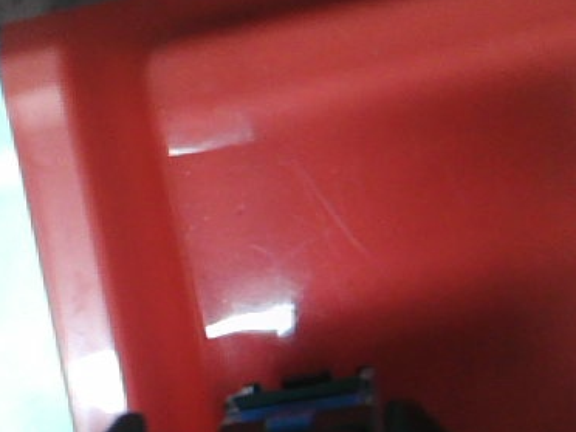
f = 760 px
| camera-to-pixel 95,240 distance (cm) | 15.2 |
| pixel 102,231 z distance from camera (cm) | 15.4 |
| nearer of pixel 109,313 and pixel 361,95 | pixel 109,313 |
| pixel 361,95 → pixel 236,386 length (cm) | 7.4 |
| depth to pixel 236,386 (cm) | 17.7 |
